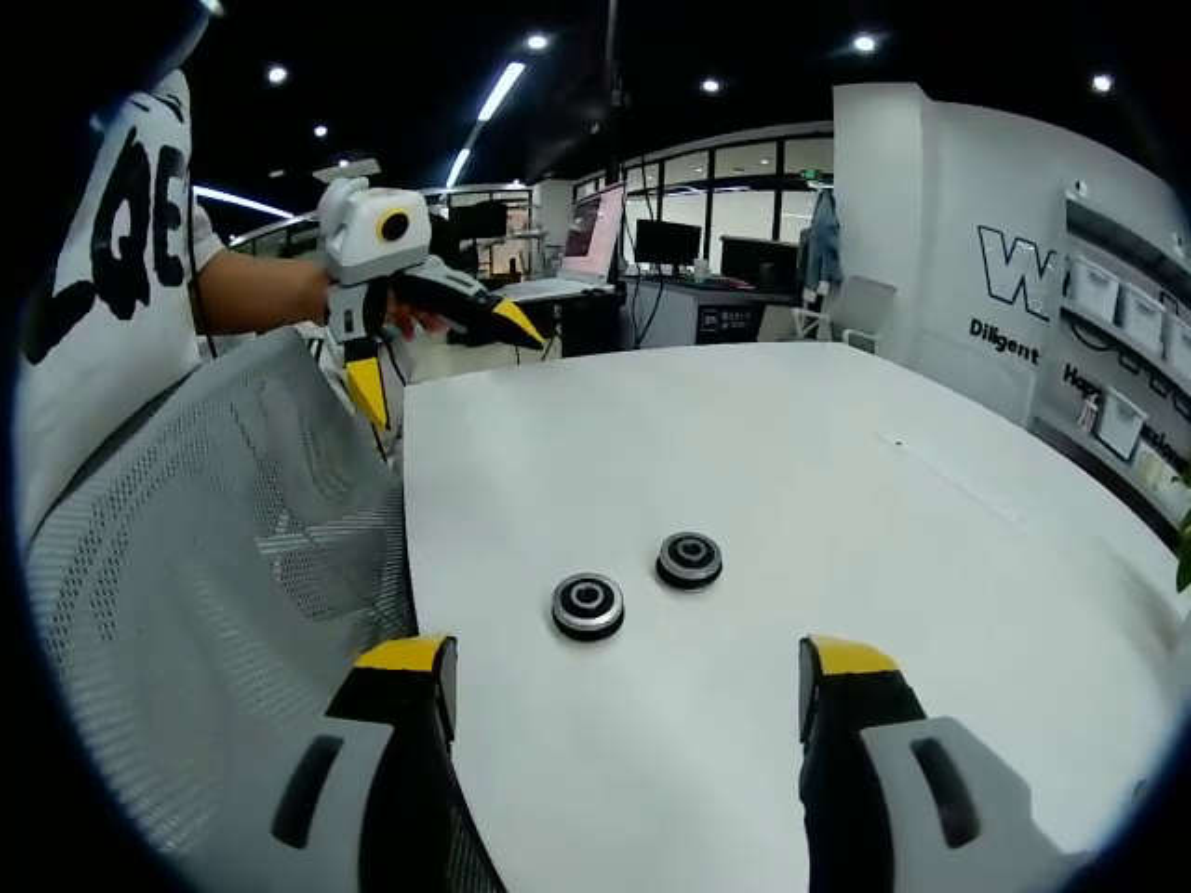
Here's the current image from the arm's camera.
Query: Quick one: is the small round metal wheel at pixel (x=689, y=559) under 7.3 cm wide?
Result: yes
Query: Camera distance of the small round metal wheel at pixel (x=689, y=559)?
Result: 24.7 cm
